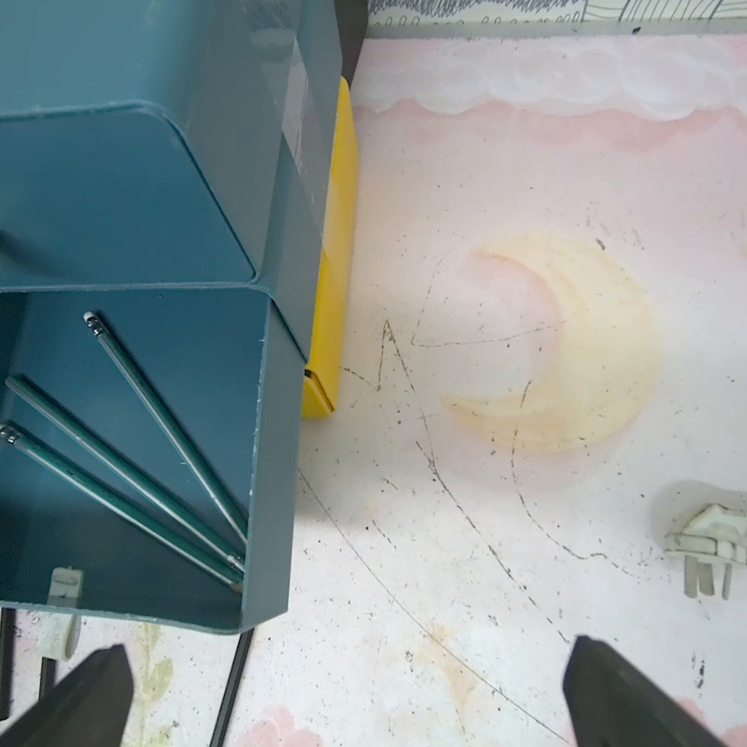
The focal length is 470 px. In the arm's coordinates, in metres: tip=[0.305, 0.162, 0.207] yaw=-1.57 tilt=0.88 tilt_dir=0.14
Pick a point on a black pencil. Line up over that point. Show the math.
Black pencil: at (234, 678)
Where the gripper would land: (398, 638)
Gap right in the picture ≈ -0.096 m
Gap up in the picture ≈ -0.021 m
Picture right, in the arm's axes = (cos(yaw), sin(yaw)) = (cos(-1.57), sin(-1.57)) = (0.001, -1.000)
Picture up, in the arm's axes = (-sin(yaw), cos(yaw)) = (1.000, 0.001)
Move = gap right · picture right + gap up · picture up = -0.096 · (0.001, -1.000) + (-0.021) · (1.000, 0.001) = (-0.021, 0.096) m
Target = tip + move = (0.305, 0.162) + (-0.021, 0.096) = (0.284, 0.258) m
Distance to move = √((-0.021)² + 0.096²) = 0.098 m
Lined up before the move (within 0.02 m)? 0.098 ≥ 0.02, so no
